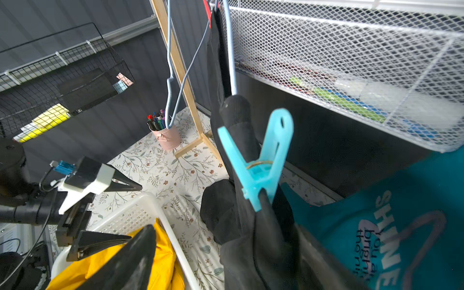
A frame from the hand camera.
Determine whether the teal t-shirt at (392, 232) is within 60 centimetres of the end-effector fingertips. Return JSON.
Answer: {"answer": true}
